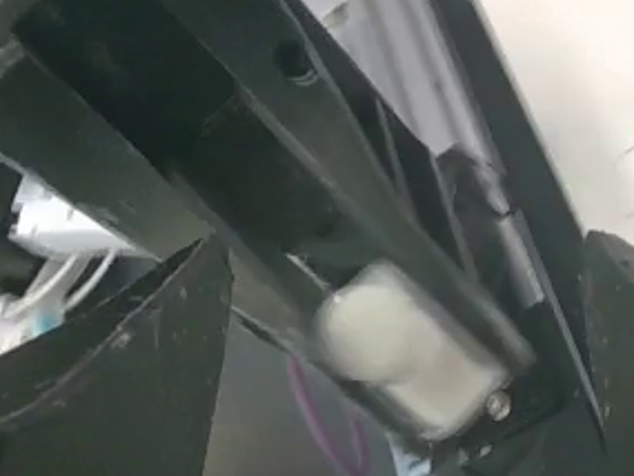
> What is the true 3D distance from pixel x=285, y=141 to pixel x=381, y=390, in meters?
About 0.056 meters.
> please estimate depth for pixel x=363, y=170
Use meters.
It's about 0.187 meters away.
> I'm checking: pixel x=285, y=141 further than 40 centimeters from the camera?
no
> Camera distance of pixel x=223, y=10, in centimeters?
Pixel x=223, y=10 sits about 18.2 centimeters away.
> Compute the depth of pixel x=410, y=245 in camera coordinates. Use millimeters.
The depth is 185 millimeters.
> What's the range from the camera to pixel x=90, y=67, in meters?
The depth is 0.197 meters.
